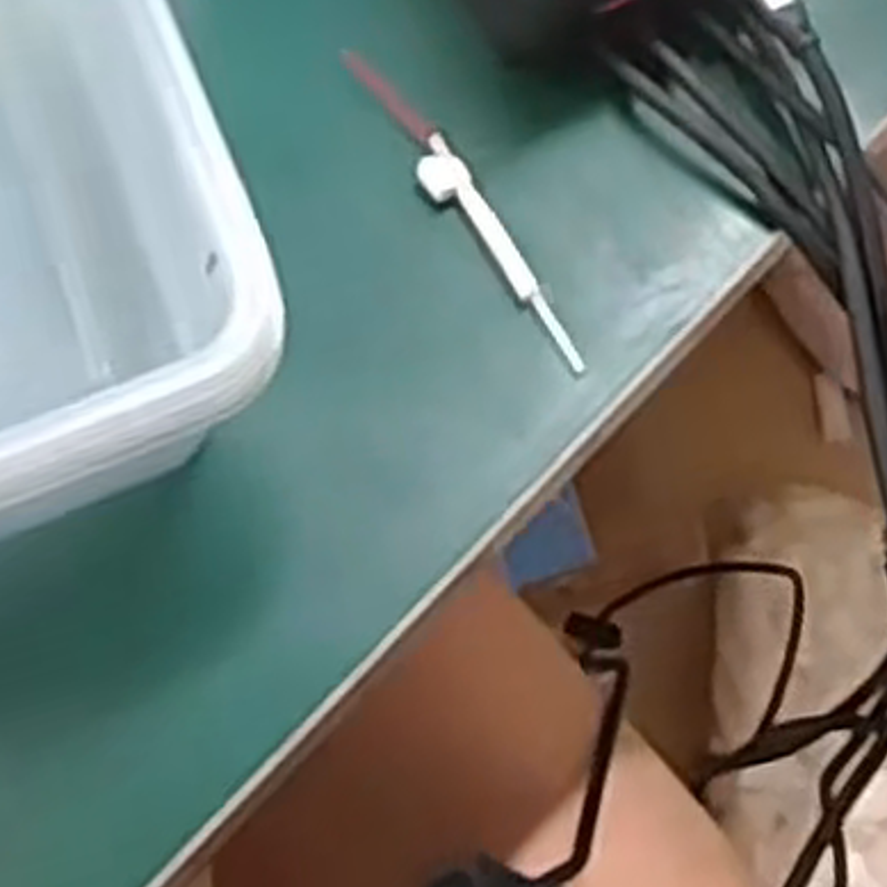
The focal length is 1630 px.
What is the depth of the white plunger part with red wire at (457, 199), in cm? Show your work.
Edge pixels: (379, 72), (573, 374)
Real size: about 8.1 cm
Size in the image = sqrt((573 - 379)^2 + (374 - 72)^2) = 359 px
Depth = focal length * real size / size in the image = 1630 * 8.1 / 359 = 36.8 cm
